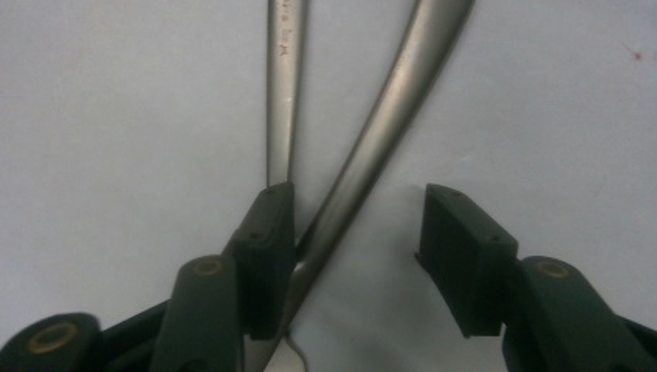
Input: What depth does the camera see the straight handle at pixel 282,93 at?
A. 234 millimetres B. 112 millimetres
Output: B.
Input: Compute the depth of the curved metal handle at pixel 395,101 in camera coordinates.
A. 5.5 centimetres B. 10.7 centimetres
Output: B.
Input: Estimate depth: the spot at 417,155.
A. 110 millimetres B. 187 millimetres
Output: A.
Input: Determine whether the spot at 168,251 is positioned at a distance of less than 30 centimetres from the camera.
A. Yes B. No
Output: A.
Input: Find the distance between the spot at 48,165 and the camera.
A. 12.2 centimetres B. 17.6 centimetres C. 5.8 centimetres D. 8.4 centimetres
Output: A.
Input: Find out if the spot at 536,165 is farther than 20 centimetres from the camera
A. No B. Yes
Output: A.
